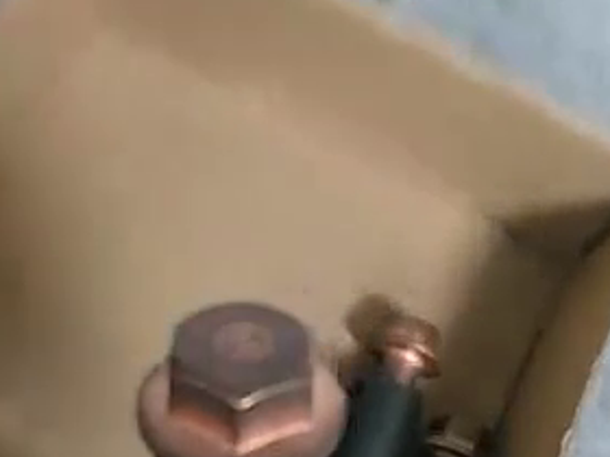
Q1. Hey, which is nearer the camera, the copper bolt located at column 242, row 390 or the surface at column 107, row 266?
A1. the copper bolt located at column 242, row 390

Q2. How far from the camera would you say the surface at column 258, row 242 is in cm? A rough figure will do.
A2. 27 cm

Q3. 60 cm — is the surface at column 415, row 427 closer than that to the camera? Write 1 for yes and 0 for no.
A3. 1

